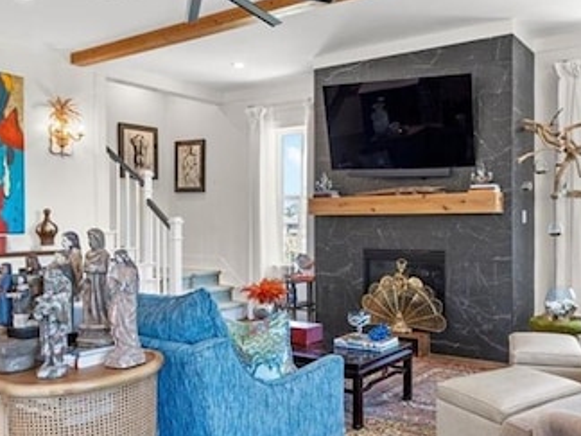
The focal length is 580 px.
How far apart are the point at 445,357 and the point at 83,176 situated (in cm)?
411

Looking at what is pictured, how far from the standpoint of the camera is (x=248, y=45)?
19.2 ft

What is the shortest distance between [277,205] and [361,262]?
1877 mm

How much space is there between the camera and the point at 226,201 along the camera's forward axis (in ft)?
25.8

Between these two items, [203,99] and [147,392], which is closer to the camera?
[147,392]

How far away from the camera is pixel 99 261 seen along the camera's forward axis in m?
2.08

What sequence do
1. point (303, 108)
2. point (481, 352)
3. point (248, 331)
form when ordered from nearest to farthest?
point (248, 331) → point (481, 352) → point (303, 108)

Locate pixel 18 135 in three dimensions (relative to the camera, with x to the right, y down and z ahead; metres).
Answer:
(-2.50, -0.77, 5.86)

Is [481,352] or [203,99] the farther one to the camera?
[203,99]

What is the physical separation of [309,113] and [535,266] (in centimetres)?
321

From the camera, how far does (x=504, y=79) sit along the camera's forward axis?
4.85 m

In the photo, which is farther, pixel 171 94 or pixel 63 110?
pixel 171 94

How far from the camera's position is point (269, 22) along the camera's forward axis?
12.0 feet

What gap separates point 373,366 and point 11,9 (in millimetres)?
4097

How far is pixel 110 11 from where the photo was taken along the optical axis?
505 cm

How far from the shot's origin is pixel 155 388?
6.85ft

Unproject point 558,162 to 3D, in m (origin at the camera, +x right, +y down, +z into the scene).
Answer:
(2.47, -0.52, 5.03)

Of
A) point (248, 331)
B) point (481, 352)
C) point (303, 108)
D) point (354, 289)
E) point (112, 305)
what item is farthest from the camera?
point (303, 108)

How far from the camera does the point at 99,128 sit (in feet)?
21.3

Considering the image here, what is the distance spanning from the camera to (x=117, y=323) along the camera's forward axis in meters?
1.97

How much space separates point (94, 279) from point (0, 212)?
413 cm

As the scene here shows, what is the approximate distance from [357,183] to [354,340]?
8.00 ft

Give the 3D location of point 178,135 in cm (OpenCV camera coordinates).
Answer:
(-150, -114, 830)
